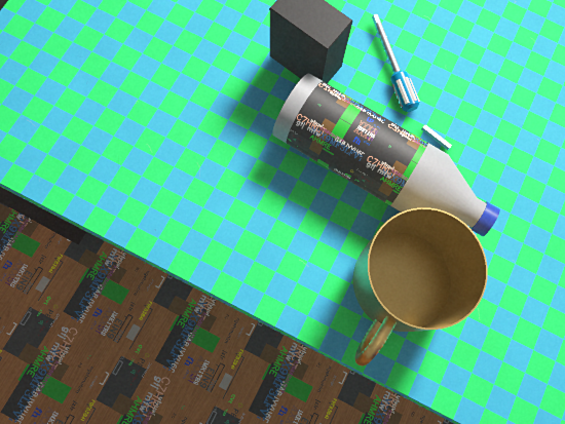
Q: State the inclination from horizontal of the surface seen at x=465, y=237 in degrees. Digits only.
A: 89
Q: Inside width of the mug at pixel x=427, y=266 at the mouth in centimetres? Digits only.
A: 9
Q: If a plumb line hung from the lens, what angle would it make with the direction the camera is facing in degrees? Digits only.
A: 13
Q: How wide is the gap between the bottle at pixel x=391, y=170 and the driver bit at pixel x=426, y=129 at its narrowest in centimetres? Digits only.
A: 3
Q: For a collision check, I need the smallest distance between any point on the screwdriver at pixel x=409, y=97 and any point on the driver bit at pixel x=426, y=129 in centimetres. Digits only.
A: 2
